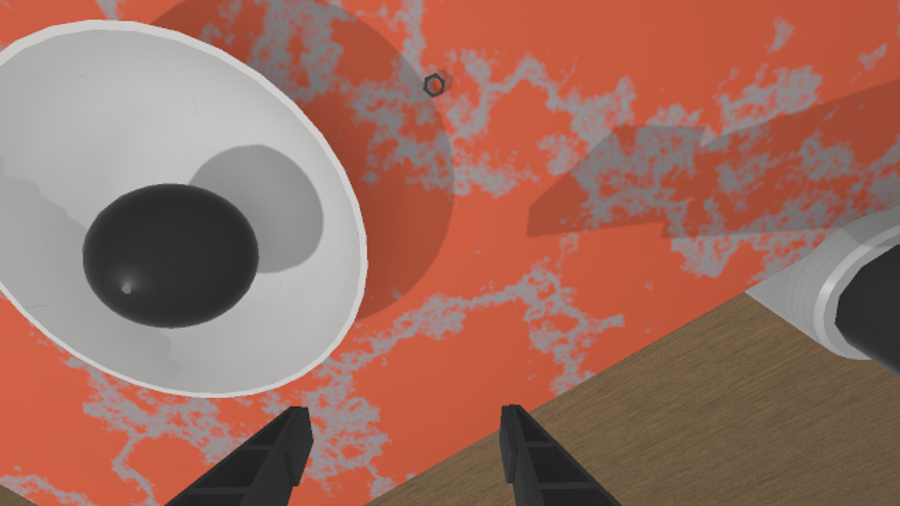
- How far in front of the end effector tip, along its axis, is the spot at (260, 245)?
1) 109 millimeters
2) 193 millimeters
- 1) 109 millimeters
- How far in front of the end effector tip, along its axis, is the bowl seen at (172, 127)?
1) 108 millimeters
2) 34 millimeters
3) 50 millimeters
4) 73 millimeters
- 1) 108 millimeters
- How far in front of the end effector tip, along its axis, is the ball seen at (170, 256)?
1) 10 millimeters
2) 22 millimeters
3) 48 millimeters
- 3) 48 millimeters
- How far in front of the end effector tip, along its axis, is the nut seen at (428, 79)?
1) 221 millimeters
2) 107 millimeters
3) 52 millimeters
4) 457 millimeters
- 2) 107 millimeters
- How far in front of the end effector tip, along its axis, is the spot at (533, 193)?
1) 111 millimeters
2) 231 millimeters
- 1) 111 millimeters
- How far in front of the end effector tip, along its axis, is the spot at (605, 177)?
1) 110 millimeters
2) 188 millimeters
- 1) 110 millimeters
